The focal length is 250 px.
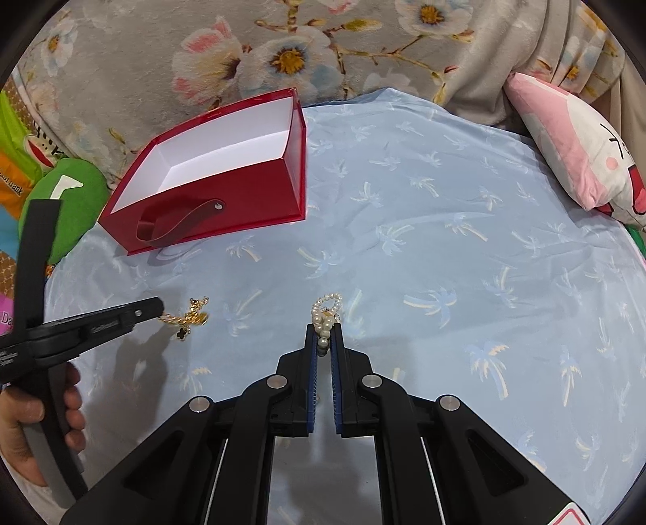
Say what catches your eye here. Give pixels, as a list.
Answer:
- pink pillow (577, 149)
- pearl bracelet (325, 313)

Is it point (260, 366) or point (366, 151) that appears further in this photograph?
point (366, 151)

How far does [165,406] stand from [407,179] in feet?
1.353

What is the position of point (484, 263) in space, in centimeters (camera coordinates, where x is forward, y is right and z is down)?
(22.9, 17.1, -0.9)

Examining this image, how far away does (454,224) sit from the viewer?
26.9cm

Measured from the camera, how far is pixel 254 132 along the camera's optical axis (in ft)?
1.404

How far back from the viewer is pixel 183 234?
283 millimetres

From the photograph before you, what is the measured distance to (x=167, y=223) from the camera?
11.60 inches

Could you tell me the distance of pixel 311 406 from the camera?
0.072 meters

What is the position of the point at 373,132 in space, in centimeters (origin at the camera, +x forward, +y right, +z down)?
(40.0, 8.8, -25.3)

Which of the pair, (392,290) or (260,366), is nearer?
(260,366)

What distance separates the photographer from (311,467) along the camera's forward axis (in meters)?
0.142

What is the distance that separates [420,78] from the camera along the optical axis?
1.306 feet

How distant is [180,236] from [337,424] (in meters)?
0.300

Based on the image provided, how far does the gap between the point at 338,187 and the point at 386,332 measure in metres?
0.220

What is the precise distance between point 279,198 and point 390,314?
0.180 metres

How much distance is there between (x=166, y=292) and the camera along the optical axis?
0.271m

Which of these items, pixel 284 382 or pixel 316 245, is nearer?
pixel 284 382
